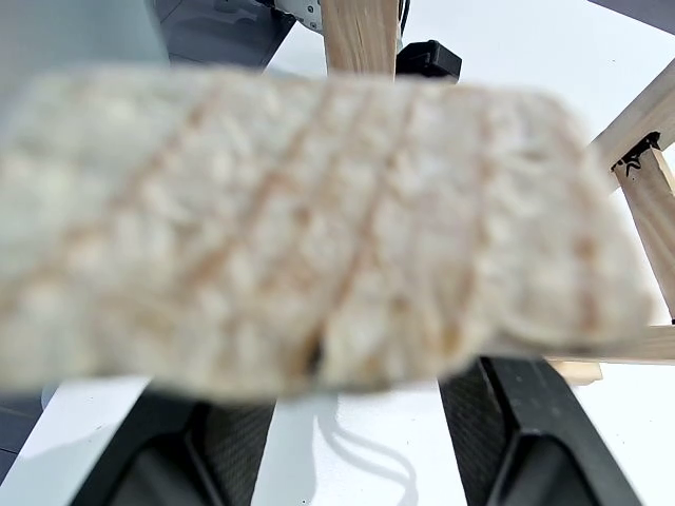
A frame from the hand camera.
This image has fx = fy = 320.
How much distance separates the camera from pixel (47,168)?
6.7 centimeters
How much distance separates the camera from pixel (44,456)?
19.2 centimeters
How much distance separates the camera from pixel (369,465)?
20.9 centimeters
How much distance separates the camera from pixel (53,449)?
19.4 centimeters
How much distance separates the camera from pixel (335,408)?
22.2 centimeters
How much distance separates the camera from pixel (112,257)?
5.8 centimeters
